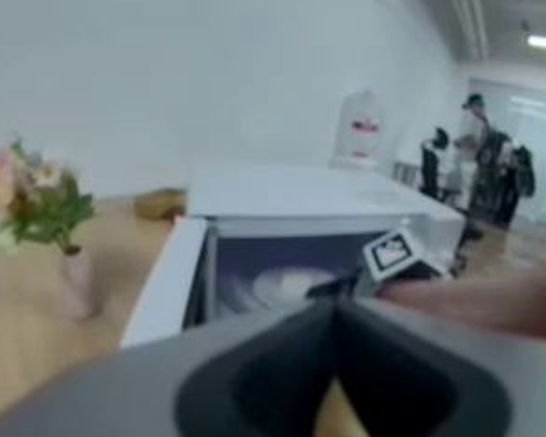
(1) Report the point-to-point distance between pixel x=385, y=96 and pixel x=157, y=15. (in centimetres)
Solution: 196.8 cm
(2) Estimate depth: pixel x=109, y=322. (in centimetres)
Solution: 45.3 cm
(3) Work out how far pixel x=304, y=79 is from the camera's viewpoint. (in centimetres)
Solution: 137.3 cm
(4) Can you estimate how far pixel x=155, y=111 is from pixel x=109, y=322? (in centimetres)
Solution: 72.6 cm
